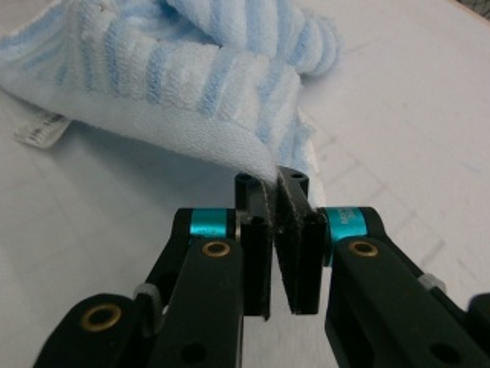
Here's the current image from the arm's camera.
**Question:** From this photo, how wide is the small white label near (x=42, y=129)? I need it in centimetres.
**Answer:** 2.2 centimetres

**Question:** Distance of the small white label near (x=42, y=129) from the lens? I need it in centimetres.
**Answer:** 16.1 centimetres

